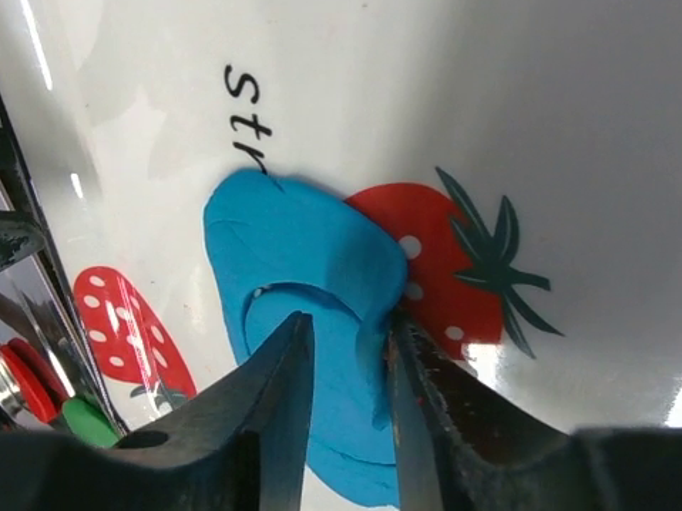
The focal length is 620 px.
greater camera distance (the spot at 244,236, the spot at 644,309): the spot at 244,236
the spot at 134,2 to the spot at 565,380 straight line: 5.3 in
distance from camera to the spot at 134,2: 6.0 in
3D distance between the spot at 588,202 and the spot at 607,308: 0.8 in
